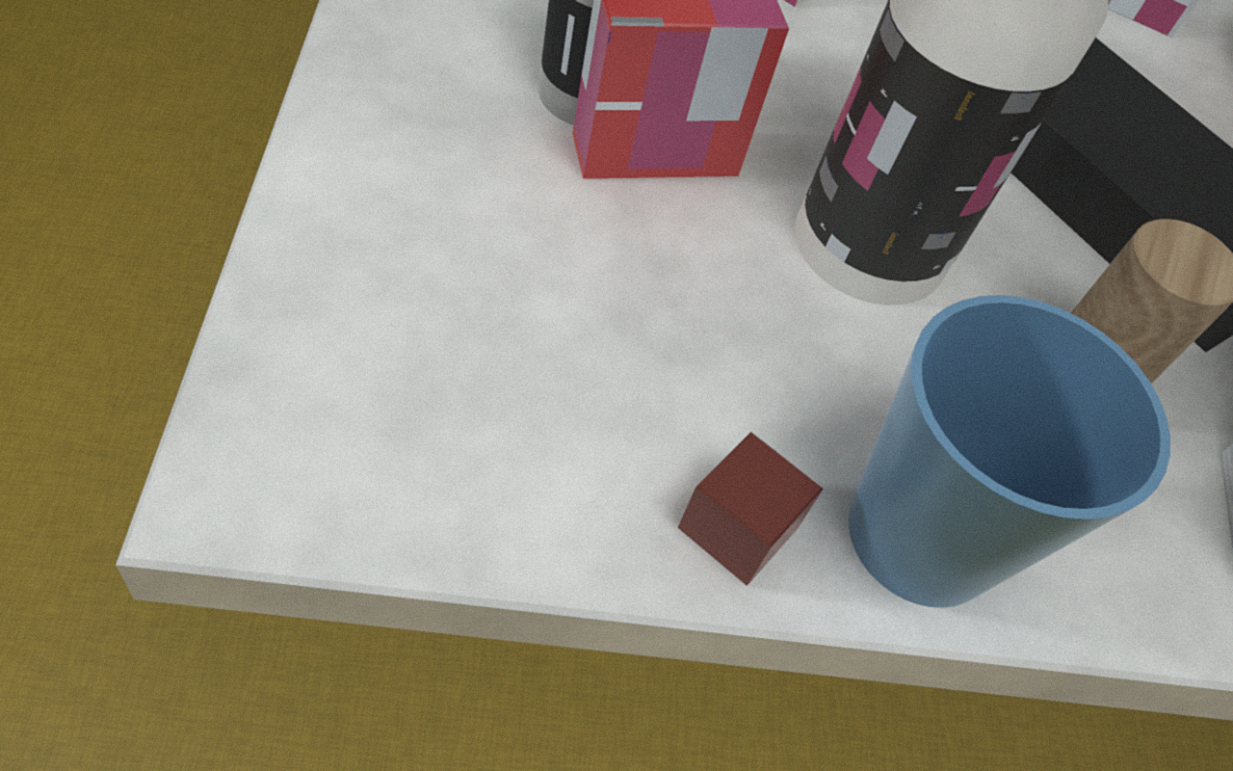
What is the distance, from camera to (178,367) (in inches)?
44.96

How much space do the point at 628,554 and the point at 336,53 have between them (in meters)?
0.267

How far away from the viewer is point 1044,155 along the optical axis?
0.471 m

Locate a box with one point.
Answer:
(674,86)

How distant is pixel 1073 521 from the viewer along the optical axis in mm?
280

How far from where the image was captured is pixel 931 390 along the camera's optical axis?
1.129 ft

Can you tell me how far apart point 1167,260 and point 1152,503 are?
0.094m

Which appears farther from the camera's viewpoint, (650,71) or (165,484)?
(650,71)

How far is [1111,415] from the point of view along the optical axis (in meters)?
0.320

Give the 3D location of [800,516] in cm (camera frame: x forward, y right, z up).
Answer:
(33.4, 5.8, -4.1)

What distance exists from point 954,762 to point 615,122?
2.744 ft

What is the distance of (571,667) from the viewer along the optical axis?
3.347 ft

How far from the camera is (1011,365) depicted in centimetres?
33.7

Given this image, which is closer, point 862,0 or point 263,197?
point 263,197

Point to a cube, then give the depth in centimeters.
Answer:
[748, 507], 33.0 centimeters

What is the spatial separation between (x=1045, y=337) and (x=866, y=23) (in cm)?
27.5

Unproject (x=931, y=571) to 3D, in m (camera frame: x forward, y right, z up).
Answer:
(0.330, 0.099, -0.058)

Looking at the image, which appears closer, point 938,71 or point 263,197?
point 938,71

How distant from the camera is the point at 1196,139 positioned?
1.552 feet
